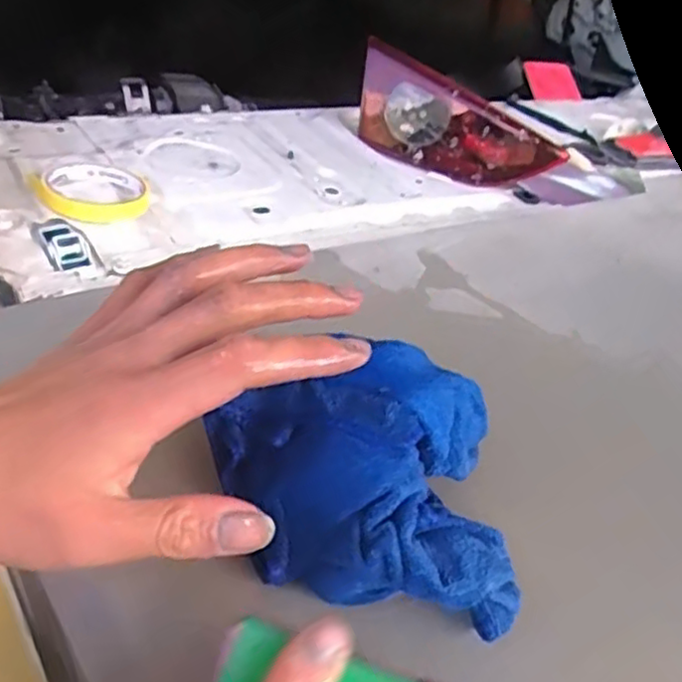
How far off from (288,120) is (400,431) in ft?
2.234

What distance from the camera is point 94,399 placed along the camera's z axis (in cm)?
24.2

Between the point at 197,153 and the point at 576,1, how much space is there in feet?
3.199

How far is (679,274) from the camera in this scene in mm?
539

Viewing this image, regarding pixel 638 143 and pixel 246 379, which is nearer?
pixel 246 379

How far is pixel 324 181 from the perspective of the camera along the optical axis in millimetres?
735

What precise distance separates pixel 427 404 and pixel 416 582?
7.1 centimetres

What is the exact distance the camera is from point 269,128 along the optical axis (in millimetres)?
834

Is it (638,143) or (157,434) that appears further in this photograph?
(638,143)

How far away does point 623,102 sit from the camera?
124.6 centimetres

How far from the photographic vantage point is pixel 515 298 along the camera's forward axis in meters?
0.490

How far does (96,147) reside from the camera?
69.2 centimetres

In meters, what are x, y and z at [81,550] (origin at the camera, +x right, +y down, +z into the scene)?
(-0.089, 0.071, 0.233)

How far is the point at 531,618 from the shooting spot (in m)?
0.288

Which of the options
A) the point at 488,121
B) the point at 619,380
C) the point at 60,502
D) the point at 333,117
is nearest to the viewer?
the point at 60,502

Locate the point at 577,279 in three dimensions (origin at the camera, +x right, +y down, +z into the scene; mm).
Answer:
(180, -47, 522)

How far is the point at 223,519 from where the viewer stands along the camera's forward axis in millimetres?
241

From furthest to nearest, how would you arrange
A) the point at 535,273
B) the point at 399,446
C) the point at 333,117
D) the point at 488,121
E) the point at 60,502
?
the point at 333,117, the point at 488,121, the point at 535,273, the point at 399,446, the point at 60,502

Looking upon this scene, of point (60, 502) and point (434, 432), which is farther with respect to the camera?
point (434, 432)

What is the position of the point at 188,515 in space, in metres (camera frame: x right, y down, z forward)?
(-0.053, 0.061, 0.239)

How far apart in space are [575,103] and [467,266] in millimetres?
779

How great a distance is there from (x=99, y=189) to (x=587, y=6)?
1112mm

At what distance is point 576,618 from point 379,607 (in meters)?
0.089
